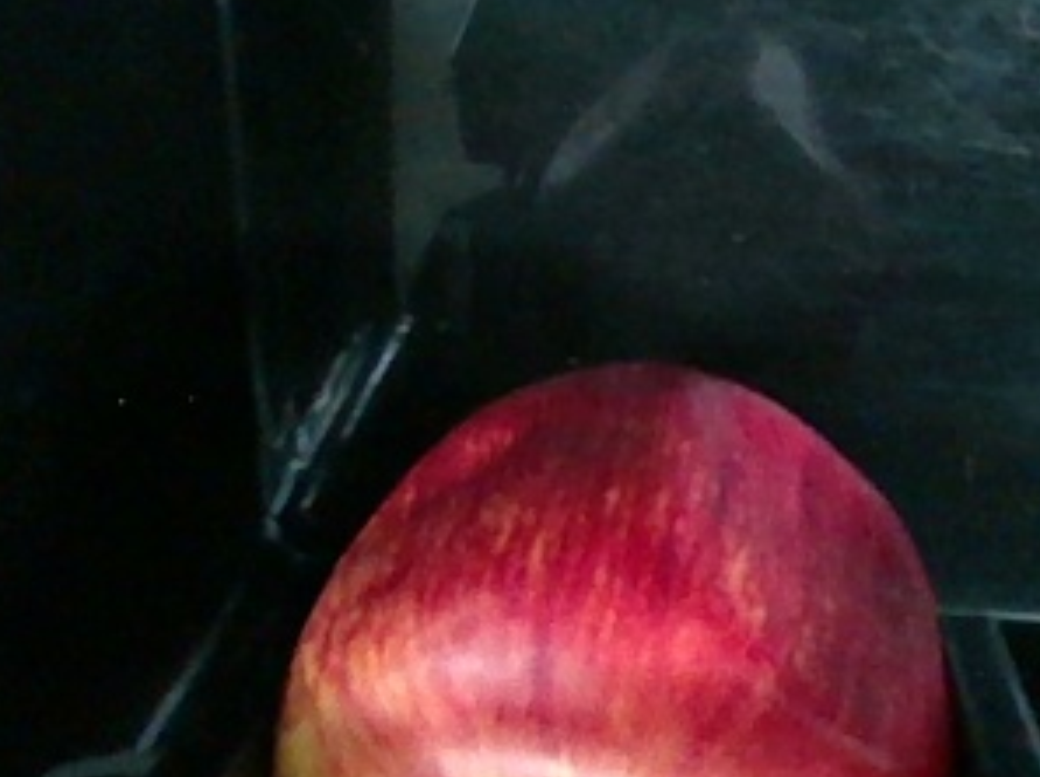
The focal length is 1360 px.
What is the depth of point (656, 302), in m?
0.200
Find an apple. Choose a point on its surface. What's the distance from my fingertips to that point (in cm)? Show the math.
Where the fingertips would meet: at (629, 716), depth ≈ 16.4 cm
Apple: at (614, 733), depth ≈ 11.4 cm
Forward = object depth - fingertip depth = 11.4 - 16.4 = -5.0 cm
Right of the fingertips ≈ 0.2 cm
Down from the fingertips ≈ -1.8 cm
Straight-line distance = √(forward² + right² + down²) = √((-5.0)² + 0.2² + (-1.8)²) = 5.3 cm
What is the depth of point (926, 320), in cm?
19.8
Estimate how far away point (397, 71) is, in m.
0.190
